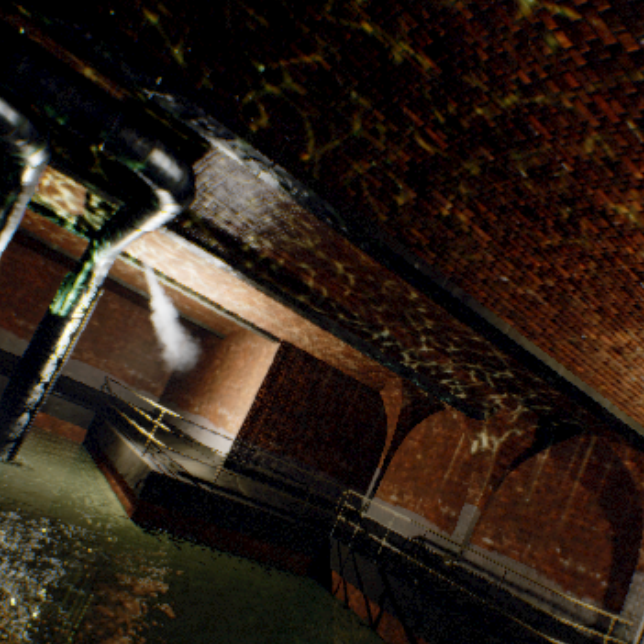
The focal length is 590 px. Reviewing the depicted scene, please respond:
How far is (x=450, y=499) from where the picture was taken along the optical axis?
50.3 ft

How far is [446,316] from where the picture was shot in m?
9.62

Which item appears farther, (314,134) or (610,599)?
(610,599)

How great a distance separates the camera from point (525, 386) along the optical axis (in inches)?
454

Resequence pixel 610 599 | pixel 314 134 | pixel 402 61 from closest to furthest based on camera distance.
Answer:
pixel 402 61 < pixel 314 134 < pixel 610 599

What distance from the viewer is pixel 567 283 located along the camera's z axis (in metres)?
6.65

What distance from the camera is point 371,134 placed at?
581 centimetres

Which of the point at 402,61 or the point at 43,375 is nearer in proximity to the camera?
the point at 402,61

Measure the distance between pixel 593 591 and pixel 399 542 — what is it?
630 centimetres

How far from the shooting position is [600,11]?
11.4 feet

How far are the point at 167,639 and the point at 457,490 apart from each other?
8.14 metres

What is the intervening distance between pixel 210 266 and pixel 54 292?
12.1m

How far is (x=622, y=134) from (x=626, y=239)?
149 cm

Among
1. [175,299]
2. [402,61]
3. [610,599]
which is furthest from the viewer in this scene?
[175,299]

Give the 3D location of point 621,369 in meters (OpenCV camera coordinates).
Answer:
(4.25, 0.68, 7.93)

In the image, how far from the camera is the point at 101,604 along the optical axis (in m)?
12.8

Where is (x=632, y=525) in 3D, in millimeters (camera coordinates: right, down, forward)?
(6245, 4083, 10790)

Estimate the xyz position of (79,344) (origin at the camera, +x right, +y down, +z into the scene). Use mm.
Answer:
(-9368, 1053, 24231)

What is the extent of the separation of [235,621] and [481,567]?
6.28 m

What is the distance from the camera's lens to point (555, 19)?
374 centimetres

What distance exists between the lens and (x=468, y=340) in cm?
1045

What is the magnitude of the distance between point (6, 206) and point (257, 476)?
9824 millimetres

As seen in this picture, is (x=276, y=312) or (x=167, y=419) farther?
(x=167, y=419)
